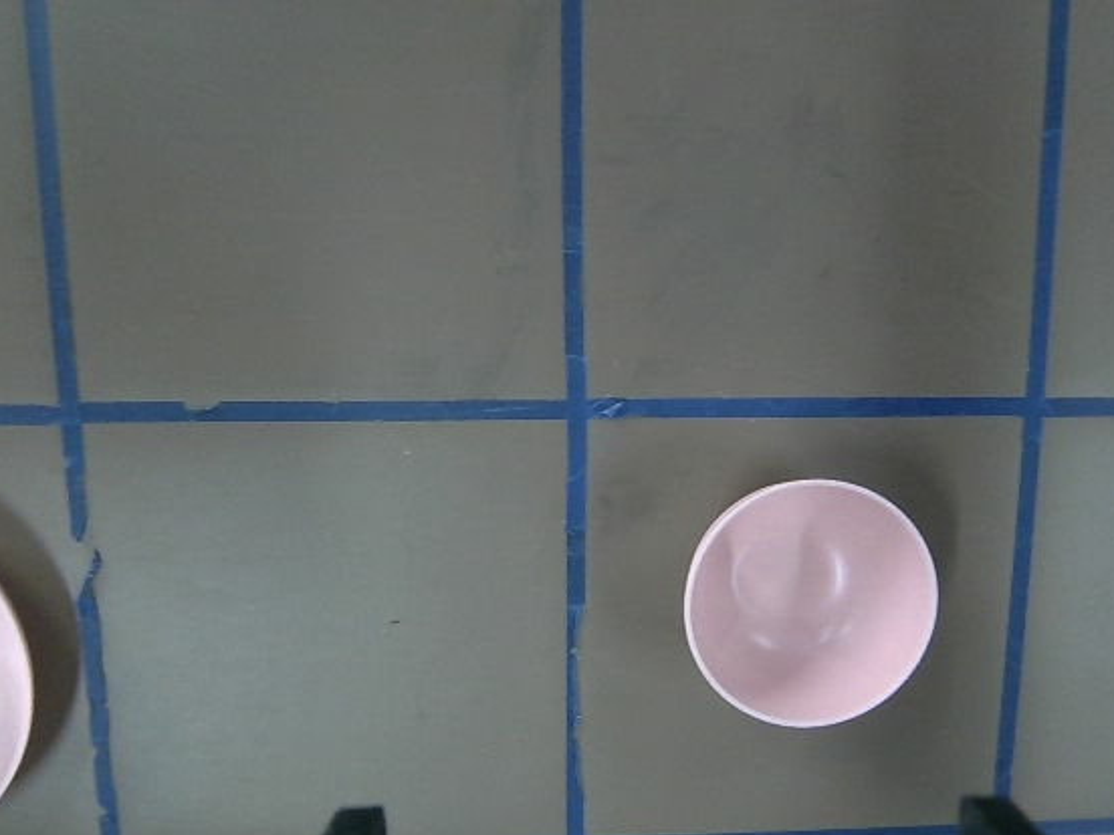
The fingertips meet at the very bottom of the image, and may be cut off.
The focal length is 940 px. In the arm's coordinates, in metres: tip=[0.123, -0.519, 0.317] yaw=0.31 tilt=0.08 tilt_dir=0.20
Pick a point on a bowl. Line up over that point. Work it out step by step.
Bowl: at (810, 600)
Spot straight below the gripper: (573, 532)
Gap right in the image: about 0.120 m
Gap up in the image: about -0.038 m
Image right, in the arm's axes = (cos(yaw), sin(yaw)) = (cos(0.31), sin(0.31)) = (0.952, 0.305)
Image up, in the arm's axes = (-sin(yaw), cos(yaw)) = (-0.305, 0.952)
Move = gap right * image right + gap up * image up = 0.120 * (0.952, 0.305) + (-0.038) * (-0.305, 0.952) = (0.126, 0.000) m
New position = tip + move = (0.123, -0.519) + (0.126, 0.000) = (0.249, -0.519) m
Length of the move = sqrt(0.126^2 + 0.000^2) = 0.126 m
Lined up to begin with (within 0.02 m)? 0.126 >= 0.02, so no
